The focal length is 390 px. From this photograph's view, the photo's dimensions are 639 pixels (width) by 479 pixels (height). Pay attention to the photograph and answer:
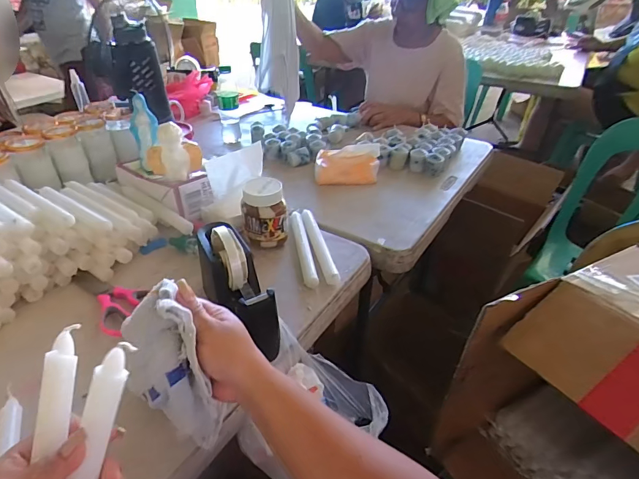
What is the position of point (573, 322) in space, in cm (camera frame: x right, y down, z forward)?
(33.1, 10.9, 55.0)

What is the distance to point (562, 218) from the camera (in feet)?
4.282

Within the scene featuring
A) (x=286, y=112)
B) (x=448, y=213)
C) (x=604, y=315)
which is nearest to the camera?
(x=604, y=315)

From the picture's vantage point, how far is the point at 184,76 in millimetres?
1387

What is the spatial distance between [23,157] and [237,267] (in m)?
0.562

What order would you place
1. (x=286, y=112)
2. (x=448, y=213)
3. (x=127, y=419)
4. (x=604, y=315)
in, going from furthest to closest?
1. (x=286, y=112)
2. (x=448, y=213)
3. (x=604, y=315)
4. (x=127, y=419)

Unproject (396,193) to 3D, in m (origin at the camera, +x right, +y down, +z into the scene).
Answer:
(0.162, -0.100, 0.867)

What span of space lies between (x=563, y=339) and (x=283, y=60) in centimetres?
93.1

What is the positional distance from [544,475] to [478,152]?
2.381 ft

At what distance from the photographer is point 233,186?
70.9cm

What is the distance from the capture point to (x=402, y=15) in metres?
1.311

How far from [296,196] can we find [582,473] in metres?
0.675

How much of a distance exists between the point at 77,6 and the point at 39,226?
2.102m

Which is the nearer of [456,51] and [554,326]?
[554,326]

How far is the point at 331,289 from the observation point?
594 mm

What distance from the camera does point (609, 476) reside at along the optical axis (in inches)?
23.53

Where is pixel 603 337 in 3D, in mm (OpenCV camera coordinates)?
(352, 123, 527)

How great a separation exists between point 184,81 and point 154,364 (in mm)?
1272

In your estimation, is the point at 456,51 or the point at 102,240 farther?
the point at 456,51

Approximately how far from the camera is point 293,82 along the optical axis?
116.4cm

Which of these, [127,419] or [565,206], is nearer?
[127,419]

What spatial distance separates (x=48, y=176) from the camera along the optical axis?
76.5 centimetres

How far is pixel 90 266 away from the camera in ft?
1.963
